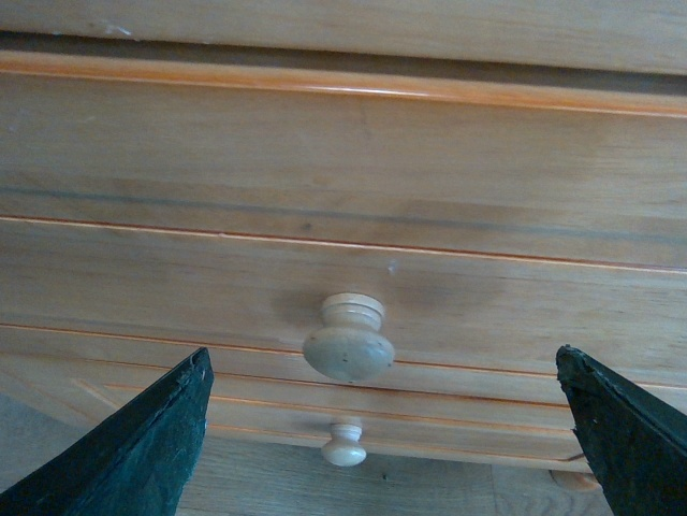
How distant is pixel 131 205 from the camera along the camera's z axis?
9.4cm

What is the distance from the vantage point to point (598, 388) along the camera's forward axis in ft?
0.275

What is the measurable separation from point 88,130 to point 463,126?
0.217 feet

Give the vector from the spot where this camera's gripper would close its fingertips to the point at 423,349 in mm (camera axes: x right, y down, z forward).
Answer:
(18, 6, 42)

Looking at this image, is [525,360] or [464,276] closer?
[464,276]

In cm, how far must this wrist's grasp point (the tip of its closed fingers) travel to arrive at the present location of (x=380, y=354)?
0.8

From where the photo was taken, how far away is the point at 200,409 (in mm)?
94

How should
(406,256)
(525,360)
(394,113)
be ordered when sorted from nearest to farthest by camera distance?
(394,113) → (406,256) → (525,360)

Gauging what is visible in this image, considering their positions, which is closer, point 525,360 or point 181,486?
point 181,486

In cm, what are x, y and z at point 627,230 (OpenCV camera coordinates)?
(5.7, -0.7, 8.5)

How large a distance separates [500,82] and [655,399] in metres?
0.065

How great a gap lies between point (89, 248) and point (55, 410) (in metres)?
0.247

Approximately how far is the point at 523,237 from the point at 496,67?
0.038m

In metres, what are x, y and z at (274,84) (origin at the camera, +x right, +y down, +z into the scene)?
(-0.011, -0.028, 0.067)

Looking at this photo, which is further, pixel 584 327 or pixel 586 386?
pixel 584 327

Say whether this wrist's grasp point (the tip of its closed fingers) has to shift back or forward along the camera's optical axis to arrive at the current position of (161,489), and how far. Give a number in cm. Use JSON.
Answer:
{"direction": "back", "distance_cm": 2.1}

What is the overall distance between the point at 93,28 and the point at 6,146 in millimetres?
36

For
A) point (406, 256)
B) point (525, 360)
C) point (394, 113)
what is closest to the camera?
point (394, 113)

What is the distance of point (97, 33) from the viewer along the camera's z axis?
2.53 inches

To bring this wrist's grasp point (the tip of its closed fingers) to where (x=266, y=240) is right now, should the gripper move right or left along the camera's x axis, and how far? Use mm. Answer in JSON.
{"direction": "left", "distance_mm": 26}

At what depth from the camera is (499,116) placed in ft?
0.221

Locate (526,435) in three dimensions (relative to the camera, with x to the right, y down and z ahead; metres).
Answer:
(0.097, 0.091, 0.225)

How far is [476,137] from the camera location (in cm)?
7.1

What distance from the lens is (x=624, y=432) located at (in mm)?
78

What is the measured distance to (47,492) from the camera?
0.199 feet

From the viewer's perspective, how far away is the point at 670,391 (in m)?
0.151
